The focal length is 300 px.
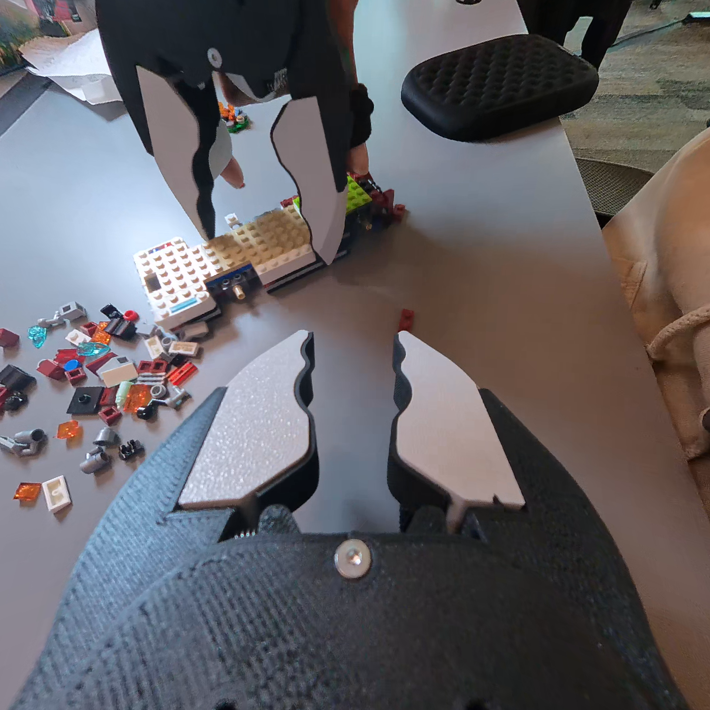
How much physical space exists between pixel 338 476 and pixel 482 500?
0.104m

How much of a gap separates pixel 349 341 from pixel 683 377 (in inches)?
7.45

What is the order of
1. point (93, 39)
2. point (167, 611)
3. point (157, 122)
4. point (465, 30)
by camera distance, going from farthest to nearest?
point (465, 30)
point (93, 39)
point (157, 122)
point (167, 611)

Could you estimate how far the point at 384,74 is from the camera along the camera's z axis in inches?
13.17

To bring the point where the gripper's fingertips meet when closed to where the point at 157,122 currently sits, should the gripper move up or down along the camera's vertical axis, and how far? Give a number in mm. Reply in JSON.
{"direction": "up", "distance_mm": 107}

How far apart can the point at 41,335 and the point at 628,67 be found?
9.456 feet

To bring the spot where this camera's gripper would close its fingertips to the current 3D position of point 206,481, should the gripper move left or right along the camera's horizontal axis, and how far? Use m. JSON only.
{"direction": "left", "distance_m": 0.032}

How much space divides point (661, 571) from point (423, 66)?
42.4 cm

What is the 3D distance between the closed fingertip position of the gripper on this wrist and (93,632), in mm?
118

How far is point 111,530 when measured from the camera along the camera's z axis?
0.186 ft

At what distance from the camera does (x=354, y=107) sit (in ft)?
0.470

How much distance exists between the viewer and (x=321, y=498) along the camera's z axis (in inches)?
5.92

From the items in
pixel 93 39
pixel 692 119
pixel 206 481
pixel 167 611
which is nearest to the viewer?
pixel 167 611

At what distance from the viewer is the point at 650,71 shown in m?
1.702

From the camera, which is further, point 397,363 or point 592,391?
point 592,391

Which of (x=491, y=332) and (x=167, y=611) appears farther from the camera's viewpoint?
(x=491, y=332)

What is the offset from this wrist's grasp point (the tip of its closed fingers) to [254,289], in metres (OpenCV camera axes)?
(-0.070, -0.037, 0.066)

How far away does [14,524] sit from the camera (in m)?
0.150

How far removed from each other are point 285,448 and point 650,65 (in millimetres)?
2947

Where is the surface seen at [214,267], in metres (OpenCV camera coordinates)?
(-0.090, -0.056, 0.191)

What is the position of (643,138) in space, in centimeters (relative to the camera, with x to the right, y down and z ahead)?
(138.5, -104.1, 143.2)

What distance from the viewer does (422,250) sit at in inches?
8.67

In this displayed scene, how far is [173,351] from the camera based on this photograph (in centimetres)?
18.4

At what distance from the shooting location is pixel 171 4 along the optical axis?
112 mm

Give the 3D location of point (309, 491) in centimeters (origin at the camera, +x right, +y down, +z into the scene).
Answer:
(-1.2, 3.5, 7.6)

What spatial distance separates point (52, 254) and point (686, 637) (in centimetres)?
43.3
